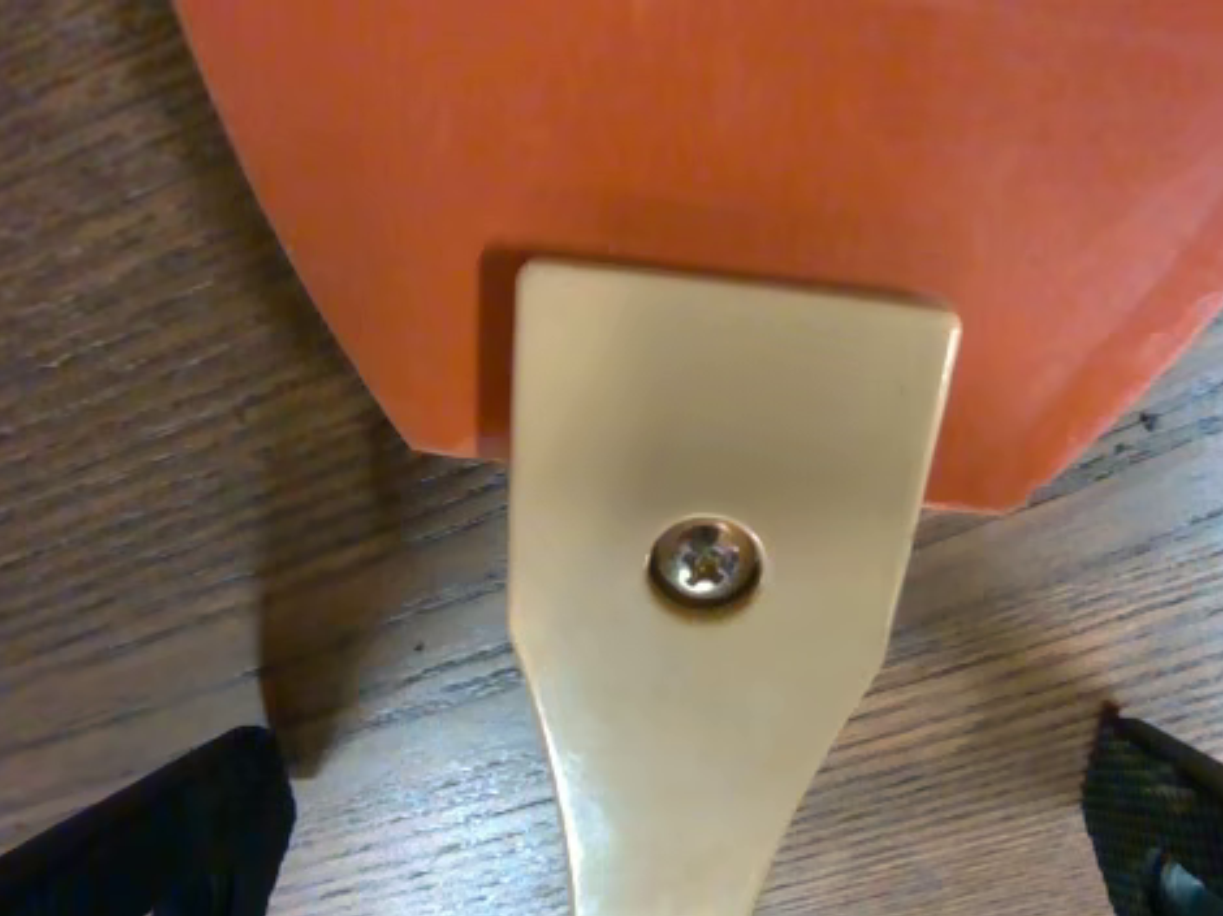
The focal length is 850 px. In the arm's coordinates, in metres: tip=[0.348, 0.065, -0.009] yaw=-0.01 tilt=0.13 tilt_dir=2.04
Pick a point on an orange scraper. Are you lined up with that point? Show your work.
Orange scraper: at (763, 258)
Where the gripper would land: (684, 769)
Gap right in the image ~ 0.006 m
Gap up in the image ~ 0.057 m
Image right, in the arm's axes = (cos(yaw), sin(yaw)) = (cos(-0.01), sin(-0.01)) = (1.000, -0.010)
Image up, in the arm's axes = (-sin(yaw), cos(yaw)) = (0.010, 1.000)
Move = gap right * image right + gap up * image up = 0.006 * (1.000, -0.010) + 0.057 * (0.010, 1.000) = (0.007, 0.057) m
Goal = tip + move = (0.348, 0.065) + (0.007, 0.057) = (0.355, 0.122) m
Distance to move = sqrt(0.007**2 + 0.057**2) = 0.057 m
Lined up (within 0.02 m)? 0.057 >= 0.02, so no
